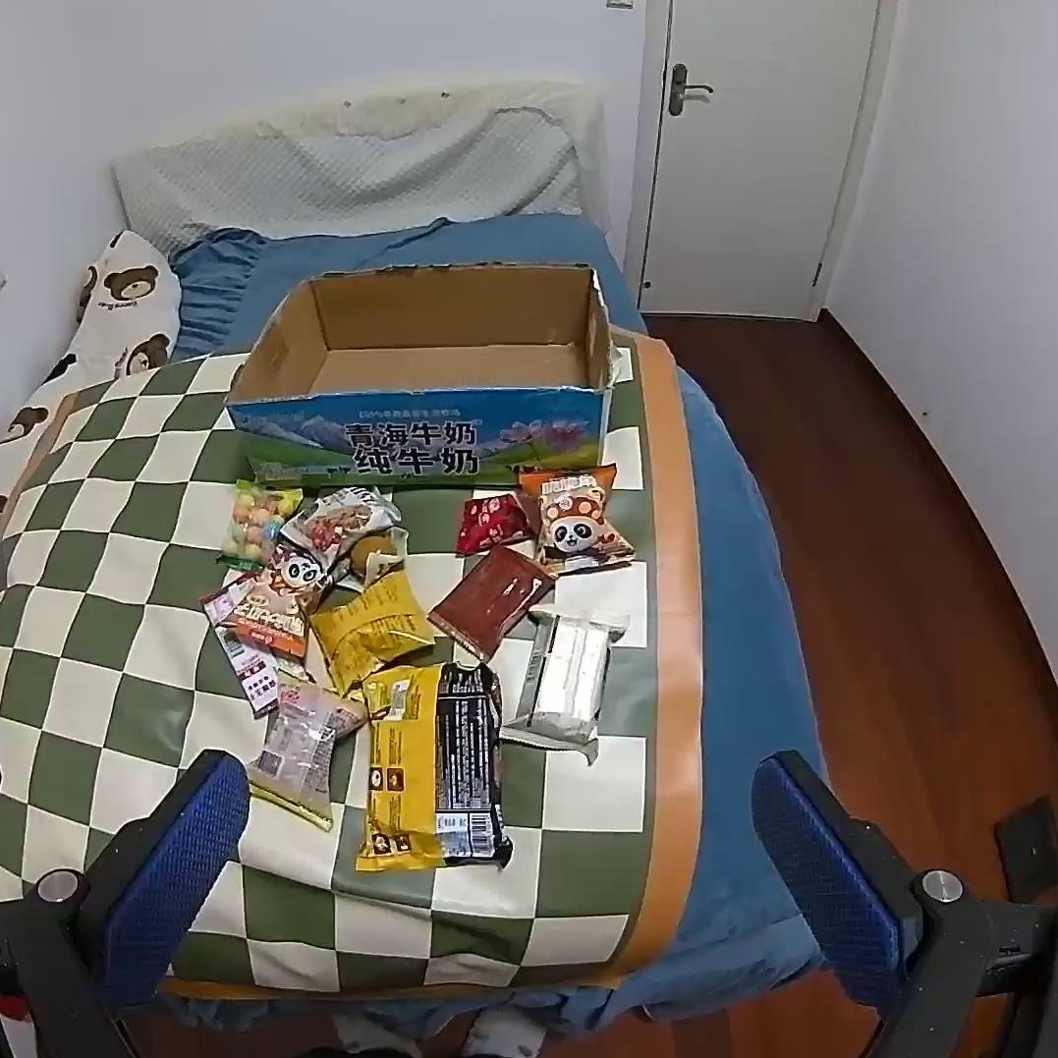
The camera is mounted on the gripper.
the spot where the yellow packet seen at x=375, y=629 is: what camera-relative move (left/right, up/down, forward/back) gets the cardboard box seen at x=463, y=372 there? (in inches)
left by 2, down by 11, back by 7
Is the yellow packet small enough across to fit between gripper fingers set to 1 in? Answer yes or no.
No
